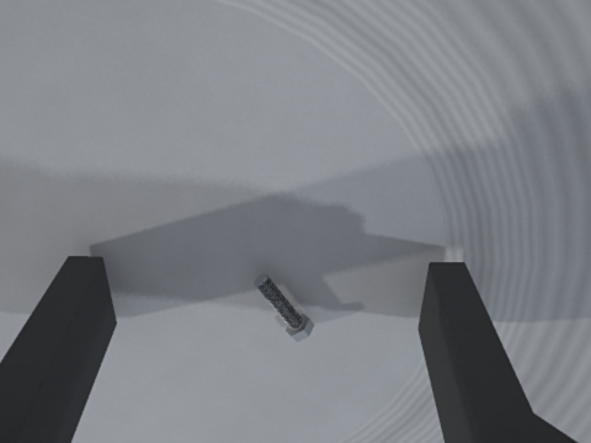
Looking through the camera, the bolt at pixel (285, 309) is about 142 millimetres away.
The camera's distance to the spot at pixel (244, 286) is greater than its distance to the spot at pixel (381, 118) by 22 millimetres.
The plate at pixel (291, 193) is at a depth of 131 millimetres.
